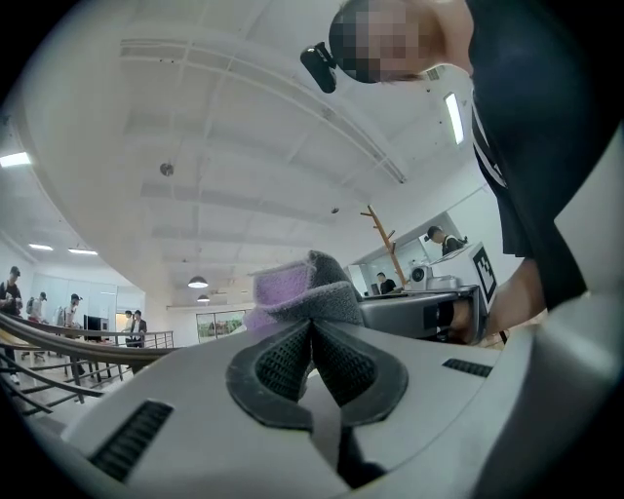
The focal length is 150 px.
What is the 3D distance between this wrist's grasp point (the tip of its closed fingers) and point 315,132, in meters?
2.828

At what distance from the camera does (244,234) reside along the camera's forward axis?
4.271m

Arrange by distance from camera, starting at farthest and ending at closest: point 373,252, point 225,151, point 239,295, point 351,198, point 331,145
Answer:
1. point 239,295
2. point 373,252
3. point 351,198
4. point 331,145
5. point 225,151

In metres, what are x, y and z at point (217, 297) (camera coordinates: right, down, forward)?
(-4.130, 2.266, 5.638)

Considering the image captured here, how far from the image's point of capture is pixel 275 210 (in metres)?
3.749

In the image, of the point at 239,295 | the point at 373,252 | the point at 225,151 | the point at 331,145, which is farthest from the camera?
the point at 239,295

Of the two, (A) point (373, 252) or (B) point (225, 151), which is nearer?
(B) point (225, 151)

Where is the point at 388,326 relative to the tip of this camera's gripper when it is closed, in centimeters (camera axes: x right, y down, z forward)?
(5.1, 0.8, -1.2)

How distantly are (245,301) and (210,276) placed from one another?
1.974 meters

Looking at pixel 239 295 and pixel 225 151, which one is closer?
pixel 225 151

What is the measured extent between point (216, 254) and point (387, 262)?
6.320 m

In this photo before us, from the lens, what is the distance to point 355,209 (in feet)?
14.803

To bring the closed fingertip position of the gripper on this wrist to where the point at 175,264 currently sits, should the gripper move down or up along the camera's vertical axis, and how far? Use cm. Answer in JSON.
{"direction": "down", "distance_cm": 58.6}

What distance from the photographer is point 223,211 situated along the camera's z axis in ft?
10.541

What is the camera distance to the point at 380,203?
3.914 meters

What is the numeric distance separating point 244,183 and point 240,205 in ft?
2.088

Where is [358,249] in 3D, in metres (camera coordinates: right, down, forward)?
(1.472, 0.119, 4.580)

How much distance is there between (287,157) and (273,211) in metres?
1.544

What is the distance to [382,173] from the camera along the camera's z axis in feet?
10.698

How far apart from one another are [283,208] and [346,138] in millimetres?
2235

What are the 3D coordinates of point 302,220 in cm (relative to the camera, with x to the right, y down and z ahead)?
(-28.3, -76.9, 437.7)

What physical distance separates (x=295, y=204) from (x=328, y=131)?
1953 millimetres

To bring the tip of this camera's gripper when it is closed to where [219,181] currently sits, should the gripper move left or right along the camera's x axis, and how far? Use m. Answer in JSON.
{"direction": "left", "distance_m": 1.858}

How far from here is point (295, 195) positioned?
11.291ft

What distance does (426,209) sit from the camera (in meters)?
3.017

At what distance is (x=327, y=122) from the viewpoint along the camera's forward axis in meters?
1.768

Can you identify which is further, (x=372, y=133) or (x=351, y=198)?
(x=351, y=198)
